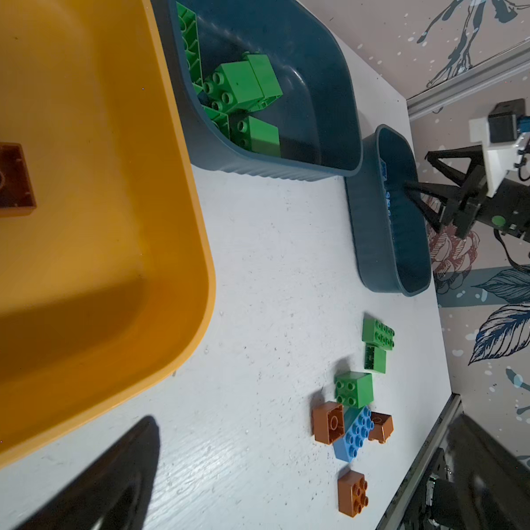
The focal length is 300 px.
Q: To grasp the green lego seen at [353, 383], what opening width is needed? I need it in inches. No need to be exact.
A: Around 2 inches.
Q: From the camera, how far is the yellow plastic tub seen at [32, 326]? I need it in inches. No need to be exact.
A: Around 7 inches.
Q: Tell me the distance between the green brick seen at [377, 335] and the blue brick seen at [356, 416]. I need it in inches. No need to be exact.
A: Around 4 inches.
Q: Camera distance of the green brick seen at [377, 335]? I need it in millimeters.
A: Around 440 millimeters.
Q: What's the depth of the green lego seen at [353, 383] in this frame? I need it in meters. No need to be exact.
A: Around 0.36 meters.
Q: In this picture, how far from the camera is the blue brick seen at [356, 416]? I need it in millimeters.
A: Around 375 millimeters.
